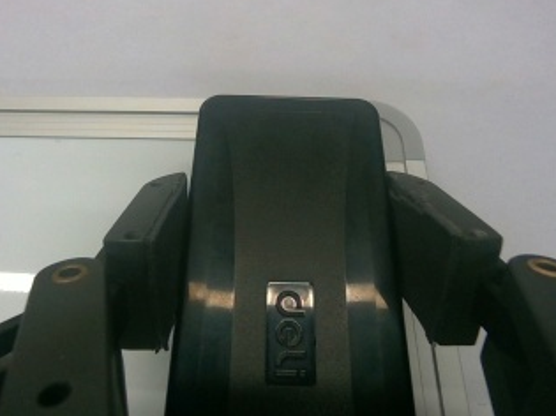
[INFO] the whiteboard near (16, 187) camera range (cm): 12.6
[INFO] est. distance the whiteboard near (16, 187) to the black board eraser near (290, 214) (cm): 10.2
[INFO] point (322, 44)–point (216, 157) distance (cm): 10.9
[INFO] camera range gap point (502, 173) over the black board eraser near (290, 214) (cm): 6.5
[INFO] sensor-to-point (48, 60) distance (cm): 16.0
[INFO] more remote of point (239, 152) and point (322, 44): point (322, 44)
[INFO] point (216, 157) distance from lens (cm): 8.8
